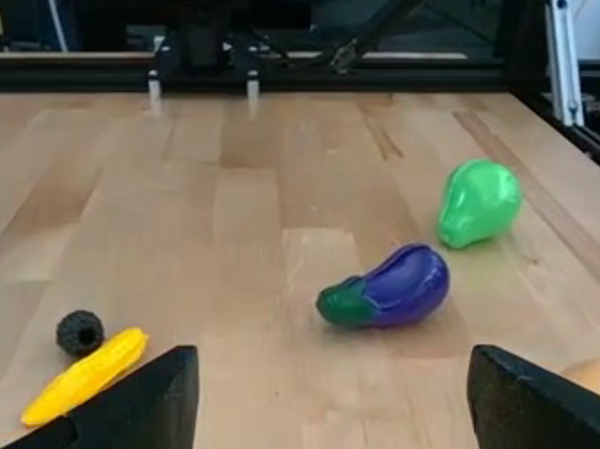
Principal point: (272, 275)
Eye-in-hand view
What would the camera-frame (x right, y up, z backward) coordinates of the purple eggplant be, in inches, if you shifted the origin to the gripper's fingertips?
(1.8, 0.3, -7.0)
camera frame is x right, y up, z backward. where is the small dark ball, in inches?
(-3.6, -1.2, -10.8)
